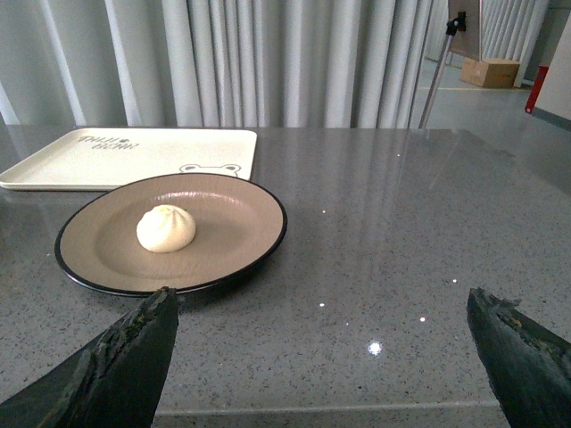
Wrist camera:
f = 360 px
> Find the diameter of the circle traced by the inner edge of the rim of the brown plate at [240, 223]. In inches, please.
8
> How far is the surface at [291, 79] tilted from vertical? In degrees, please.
2
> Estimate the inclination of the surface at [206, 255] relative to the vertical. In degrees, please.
79
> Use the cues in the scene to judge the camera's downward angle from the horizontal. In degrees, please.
30
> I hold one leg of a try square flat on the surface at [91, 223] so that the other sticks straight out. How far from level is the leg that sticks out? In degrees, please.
58
